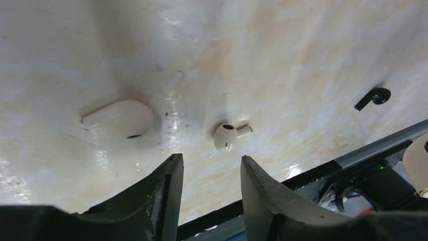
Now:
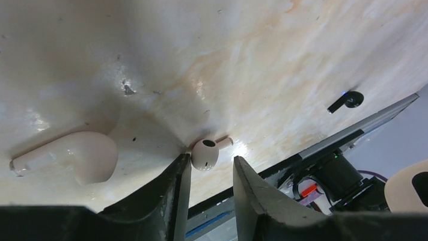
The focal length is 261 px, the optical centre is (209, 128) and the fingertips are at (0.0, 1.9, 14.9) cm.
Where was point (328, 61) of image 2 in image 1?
[337, 53]
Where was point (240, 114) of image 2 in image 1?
[257, 101]
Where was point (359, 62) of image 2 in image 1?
[375, 56]
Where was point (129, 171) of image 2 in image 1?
[164, 147]
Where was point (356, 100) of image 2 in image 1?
[382, 96]
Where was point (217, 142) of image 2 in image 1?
[238, 129]
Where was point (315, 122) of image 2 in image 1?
[345, 121]
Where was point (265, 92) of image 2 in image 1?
[278, 80]
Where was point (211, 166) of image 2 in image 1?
[232, 147]
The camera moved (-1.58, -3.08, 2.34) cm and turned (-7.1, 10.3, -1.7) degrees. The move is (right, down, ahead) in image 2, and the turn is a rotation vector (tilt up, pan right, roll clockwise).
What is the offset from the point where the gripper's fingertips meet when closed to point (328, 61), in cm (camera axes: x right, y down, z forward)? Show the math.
In image 1: (337, 53)
Lens distortion: small
Corrected for the turn = (337, 53) rotated by (7.1, -10.3, 1.7) degrees = (289, 26)
Shift in x = 289 - 328 = -39 px
Pixels from centre = 289 - 209 = 80 px
Depth = (focal length · move right - pixels from centre · move ahead) / shift = (261 · (-1.58) - 80 · 2.34) / (-39) = (-412.38 - 187.2) / (-39) = -599.58 / (-39) = 15.4 cm
Right of the camera = (x - centre x) · depth / focal length = (328 - 209) · 15.4 / 261 = 7.0 cm
Down from the camera = (y - centre y) · depth / focal length = (61 - 128) · 15.4 / 261 = -4.0 cm
Offset = (right, down, depth) - fingertips = (7.0, -4.0, 15.4) - (0.0, 1.9, 14.9) = (7.0, -5.9, 0.5) cm
Would closing now pinch that exact spot? no
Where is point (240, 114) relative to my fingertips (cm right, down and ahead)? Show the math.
In image 1: (257, 101)
Lens distortion: small
Corrected for the turn = (257, 101) rotated by (7.1, -10.3, 1.7) degrees = (211, 69)
Shift in y = 69 - 114 = -45 px
Pixels from centre = 69 - 128 = -59 px
Depth = (focal length · move down - pixels from centre · move ahead) / shift = (261 · (-3.08) - (-59) · 2.34) / (-45) = (-803.88 - (-138.06)) / (-45) = -665.82 / (-45) = 14.8 cm
Right of the camera = (x - centre x) · depth / focal length = (240 - 209) · 14.8 / 261 = 1.8 cm
Down from the camera = (y - centre y) · depth / focal length = (114 - 128) · 14.8 / 261 = -0.8 cm
Offset = (right, down, depth) - fingertips = (1.8, -0.8, 14.8) - (0.0, 1.9, 14.9) = (1.8, -2.7, -0.1) cm
Would closing now pinch that exact spot? no
